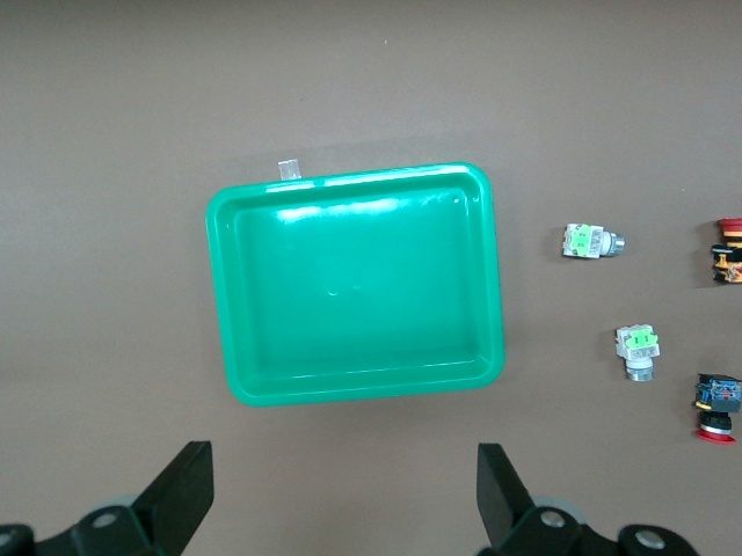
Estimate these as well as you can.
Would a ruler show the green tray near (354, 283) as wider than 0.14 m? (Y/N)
Y
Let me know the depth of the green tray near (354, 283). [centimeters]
55.5 cm or so.
